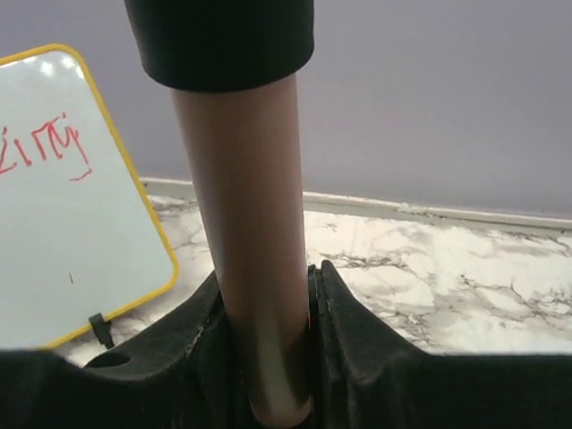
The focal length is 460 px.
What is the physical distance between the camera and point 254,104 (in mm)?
64

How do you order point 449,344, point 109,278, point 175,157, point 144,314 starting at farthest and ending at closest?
point 175,157, point 144,314, point 109,278, point 449,344

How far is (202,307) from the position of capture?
101mm

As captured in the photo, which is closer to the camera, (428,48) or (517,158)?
(428,48)

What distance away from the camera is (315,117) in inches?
22.06

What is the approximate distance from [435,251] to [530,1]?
0.919 ft

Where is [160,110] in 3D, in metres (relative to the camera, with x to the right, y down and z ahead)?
(-0.166, -0.138, 0.616)

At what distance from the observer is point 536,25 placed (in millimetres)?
419

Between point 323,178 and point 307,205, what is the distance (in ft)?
0.14

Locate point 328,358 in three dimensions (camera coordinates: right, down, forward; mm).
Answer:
(7, 22, 71)

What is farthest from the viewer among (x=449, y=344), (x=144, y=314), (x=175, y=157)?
(x=175, y=157)

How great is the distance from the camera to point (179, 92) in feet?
0.21

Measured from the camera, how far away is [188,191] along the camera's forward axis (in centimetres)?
67.1

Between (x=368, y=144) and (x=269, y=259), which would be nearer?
(x=269, y=259)

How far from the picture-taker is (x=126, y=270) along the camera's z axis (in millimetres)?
497

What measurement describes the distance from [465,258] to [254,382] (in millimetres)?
485

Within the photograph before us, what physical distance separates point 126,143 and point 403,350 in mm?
659

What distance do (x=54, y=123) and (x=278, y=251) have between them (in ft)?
1.50

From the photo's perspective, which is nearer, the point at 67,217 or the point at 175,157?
the point at 67,217

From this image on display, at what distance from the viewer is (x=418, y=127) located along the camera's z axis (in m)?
0.54

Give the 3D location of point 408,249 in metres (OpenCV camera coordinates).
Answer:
(0.148, 0.042, 0.555)

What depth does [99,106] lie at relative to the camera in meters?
0.48
